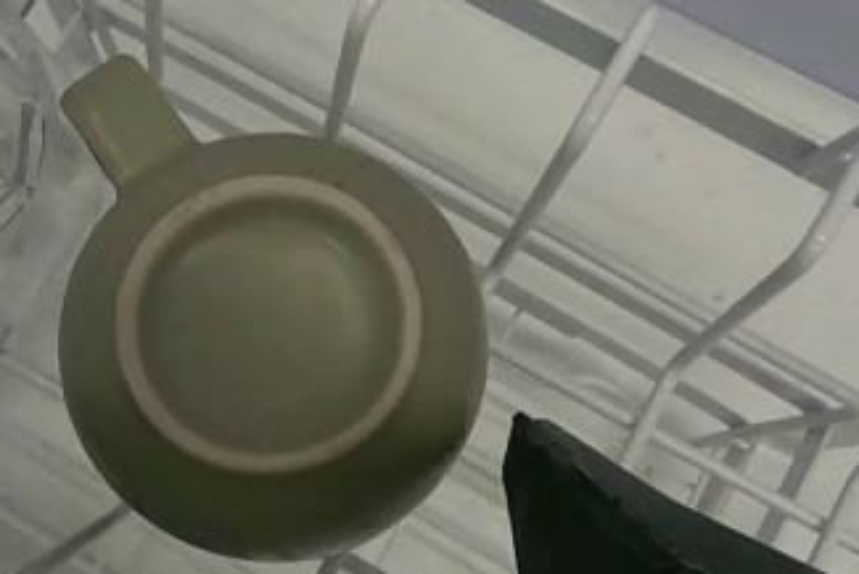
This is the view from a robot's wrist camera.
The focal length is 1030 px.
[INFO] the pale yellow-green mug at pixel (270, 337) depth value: 14.1 cm.
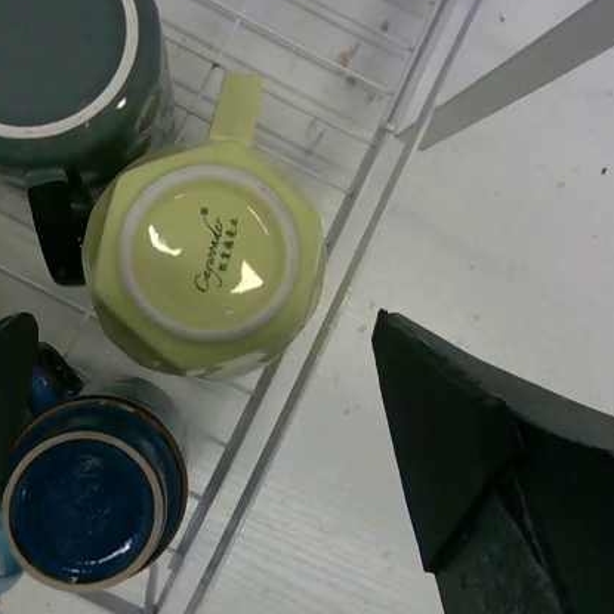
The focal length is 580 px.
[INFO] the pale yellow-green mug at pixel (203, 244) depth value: 15.6 cm.
